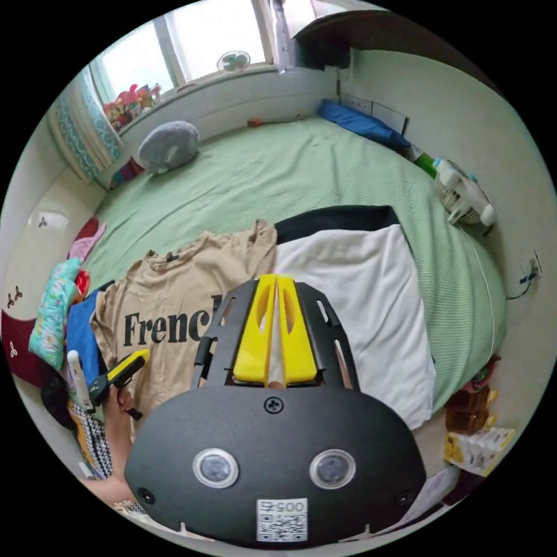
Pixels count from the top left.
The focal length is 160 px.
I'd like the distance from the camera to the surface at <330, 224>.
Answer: Roughly 24.5cm from the viewpoint.
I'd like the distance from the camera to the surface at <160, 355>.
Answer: Roughly 31.2cm from the viewpoint.
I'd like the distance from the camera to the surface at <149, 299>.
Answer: Roughly 37.8cm from the viewpoint.
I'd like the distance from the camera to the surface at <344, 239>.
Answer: Roughly 22.5cm from the viewpoint.
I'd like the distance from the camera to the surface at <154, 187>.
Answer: Roughly 70.5cm from the viewpoint.
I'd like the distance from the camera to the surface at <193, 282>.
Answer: Roughly 37.8cm from the viewpoint.
